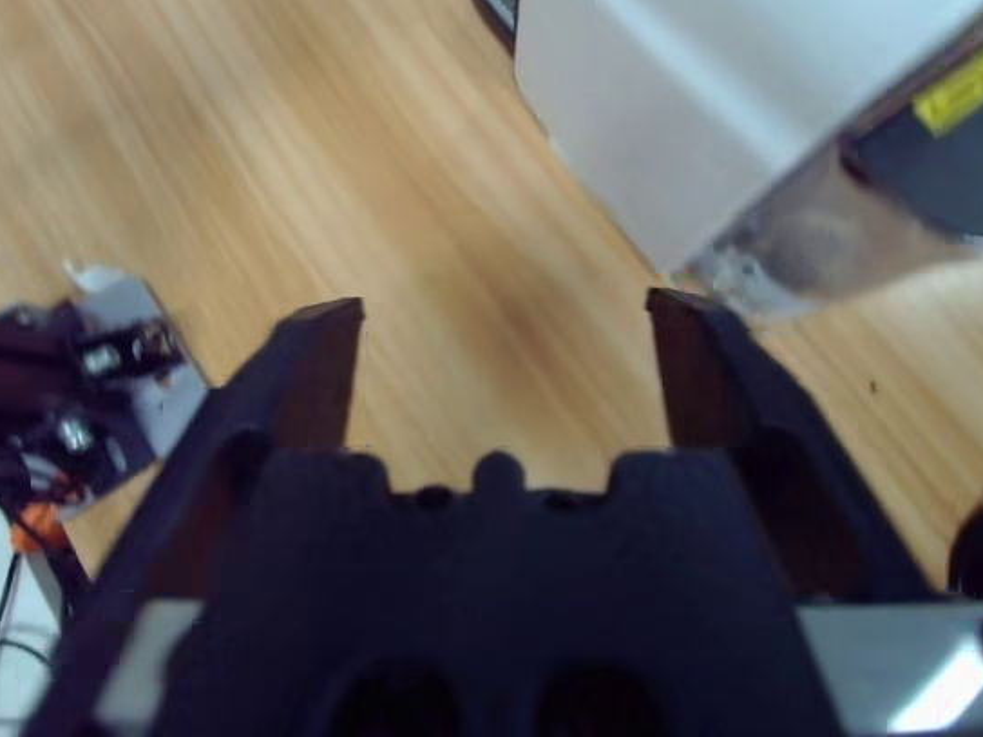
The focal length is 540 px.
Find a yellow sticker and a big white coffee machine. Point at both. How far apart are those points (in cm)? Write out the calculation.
Yellow sticker: at (962, 89), depth ≈ 18.9 cm
Big white coffee machine: at (753, 31), depth ≈ 18.5 cm
Difference across the image ≈ 8.0 cm
Depth difference = 18.9 − 18.5 = 0.4 cm
Distance = √(difference across the image² + depth difference²) = √(8.0² + 0.4²) = 8.0 cm
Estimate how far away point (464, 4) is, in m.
0.382
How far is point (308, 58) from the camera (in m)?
0.370
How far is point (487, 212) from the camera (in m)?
0.351
